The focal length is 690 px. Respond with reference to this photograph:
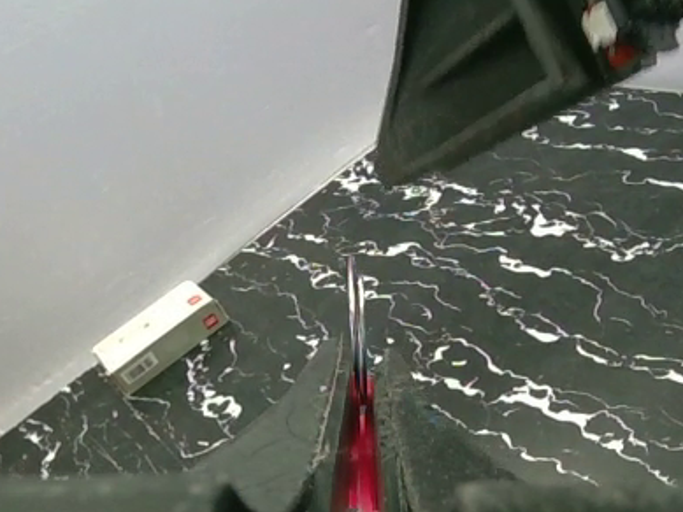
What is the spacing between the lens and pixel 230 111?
746 millimetres

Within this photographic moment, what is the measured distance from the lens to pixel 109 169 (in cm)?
68.2

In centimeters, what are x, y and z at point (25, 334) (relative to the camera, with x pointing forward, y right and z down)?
(67.0, -30.3, 7.5)

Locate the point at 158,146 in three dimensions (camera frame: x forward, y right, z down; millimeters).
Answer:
(706, -184, -110)

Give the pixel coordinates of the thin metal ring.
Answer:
(353, 309)

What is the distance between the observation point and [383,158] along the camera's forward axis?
23.5 centimetres

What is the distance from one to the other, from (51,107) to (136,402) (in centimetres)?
27.8

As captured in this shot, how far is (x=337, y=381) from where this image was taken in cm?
11.7

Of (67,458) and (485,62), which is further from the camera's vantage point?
(67,458)

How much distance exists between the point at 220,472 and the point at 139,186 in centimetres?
65.9

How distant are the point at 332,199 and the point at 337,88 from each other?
0.144 m

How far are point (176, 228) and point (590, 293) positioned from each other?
431mm

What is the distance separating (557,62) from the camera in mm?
183

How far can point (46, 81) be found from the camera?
63.1cm

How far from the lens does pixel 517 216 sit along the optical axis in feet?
2.051

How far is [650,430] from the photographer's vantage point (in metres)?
0.407

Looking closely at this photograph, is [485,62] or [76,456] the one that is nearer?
[485,62]

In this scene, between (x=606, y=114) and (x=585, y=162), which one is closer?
(x=585, y=162)
